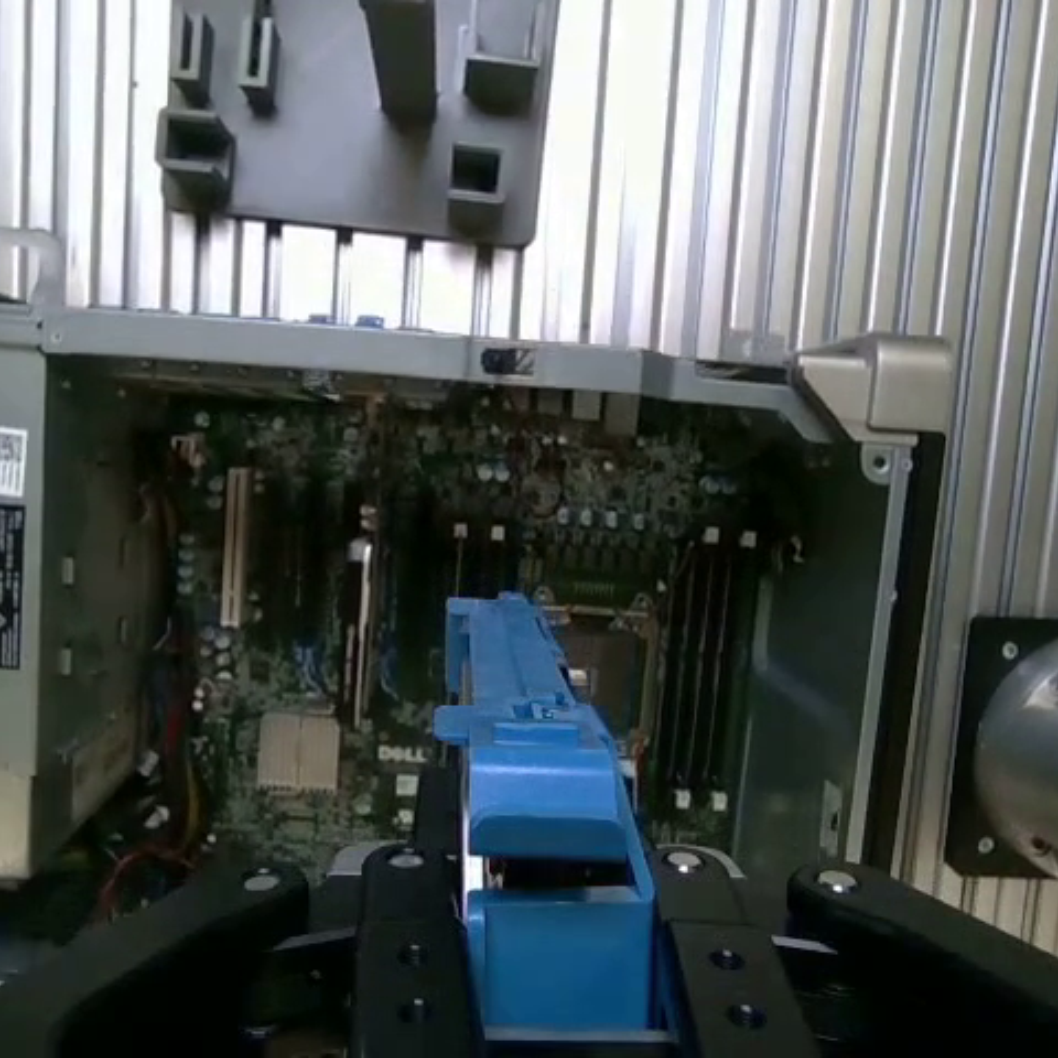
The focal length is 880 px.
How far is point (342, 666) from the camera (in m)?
0.487
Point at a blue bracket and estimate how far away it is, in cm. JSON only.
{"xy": [560, 957], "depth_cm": 10.7}
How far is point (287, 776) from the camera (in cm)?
49.4
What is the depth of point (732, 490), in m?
0.480
